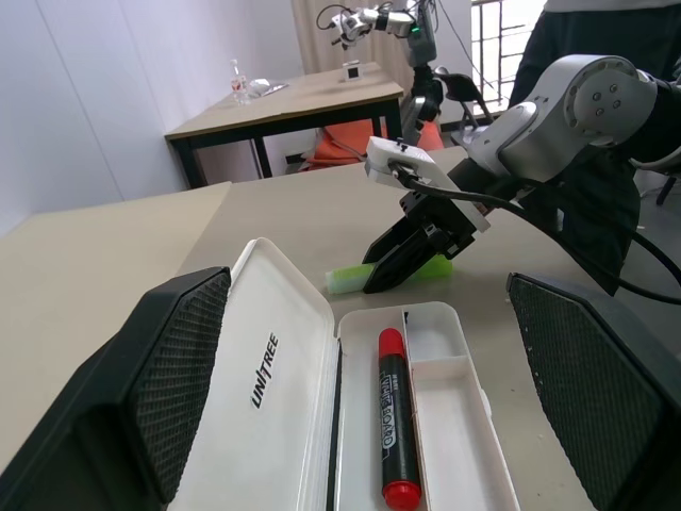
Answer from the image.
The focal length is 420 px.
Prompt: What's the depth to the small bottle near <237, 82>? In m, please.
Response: ~1.497 m

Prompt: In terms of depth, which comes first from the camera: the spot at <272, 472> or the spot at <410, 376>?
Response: the spot at <272, 472>

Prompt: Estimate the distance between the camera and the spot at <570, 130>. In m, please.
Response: ~0.290 m

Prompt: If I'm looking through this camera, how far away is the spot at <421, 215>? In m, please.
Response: ~0.336 m

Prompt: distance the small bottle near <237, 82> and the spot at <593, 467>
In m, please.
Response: ~1.627 m

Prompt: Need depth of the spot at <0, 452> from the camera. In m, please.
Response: ~0.282 m

